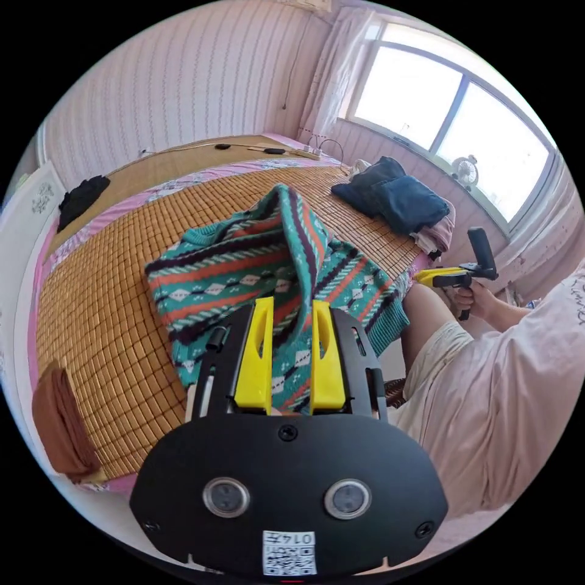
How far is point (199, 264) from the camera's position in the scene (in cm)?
33.1

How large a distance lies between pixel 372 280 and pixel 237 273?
34.0cm

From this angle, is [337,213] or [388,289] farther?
[337,213]

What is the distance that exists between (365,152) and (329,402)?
6.525 feet

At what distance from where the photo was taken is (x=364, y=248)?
0.528 metres

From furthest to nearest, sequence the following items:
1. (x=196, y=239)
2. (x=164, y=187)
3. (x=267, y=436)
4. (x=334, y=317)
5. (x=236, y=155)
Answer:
(x=236, y=155)
(x=164, y=187)
(x=196, y=239)
(x=334, y=317)
(x=267, y=436)

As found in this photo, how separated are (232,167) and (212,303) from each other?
2.577 ft

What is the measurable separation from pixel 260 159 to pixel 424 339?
1147 mm

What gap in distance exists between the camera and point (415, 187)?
55.0 centimetres

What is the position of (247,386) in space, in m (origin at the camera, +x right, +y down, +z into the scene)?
(-0.020, 0.037, 0.065)

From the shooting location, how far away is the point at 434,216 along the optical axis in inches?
20.82

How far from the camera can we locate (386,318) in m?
0.397

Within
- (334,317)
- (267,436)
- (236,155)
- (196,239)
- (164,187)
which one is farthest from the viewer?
(236,155)

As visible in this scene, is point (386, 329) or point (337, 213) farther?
point (337, 213)

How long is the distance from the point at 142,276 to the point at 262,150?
43.70 inches

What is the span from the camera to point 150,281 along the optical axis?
287 mm

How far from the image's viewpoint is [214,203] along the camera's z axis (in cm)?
50.5

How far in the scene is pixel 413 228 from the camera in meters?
0.598

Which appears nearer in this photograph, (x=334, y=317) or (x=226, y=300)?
(x=334, y=317)

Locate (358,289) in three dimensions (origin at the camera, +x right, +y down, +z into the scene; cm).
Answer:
(15.8, -2.0, 40.4)

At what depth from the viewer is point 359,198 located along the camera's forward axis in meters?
0.672

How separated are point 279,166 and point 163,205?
64.3 cm

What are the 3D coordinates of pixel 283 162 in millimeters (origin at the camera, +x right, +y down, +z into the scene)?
(-67, -797, 822)
